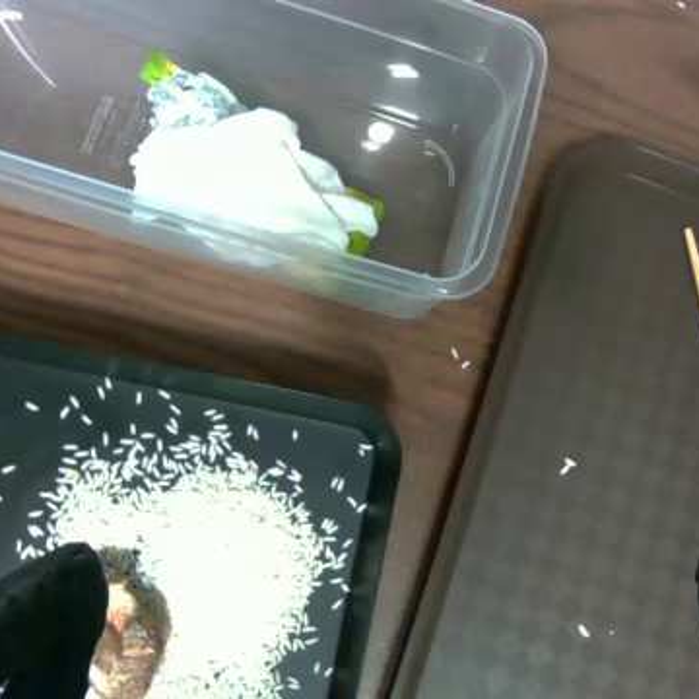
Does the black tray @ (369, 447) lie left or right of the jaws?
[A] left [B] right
A
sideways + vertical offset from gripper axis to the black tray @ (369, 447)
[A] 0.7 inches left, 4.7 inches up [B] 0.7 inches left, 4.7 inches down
B
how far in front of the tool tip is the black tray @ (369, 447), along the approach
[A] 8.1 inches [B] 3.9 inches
A
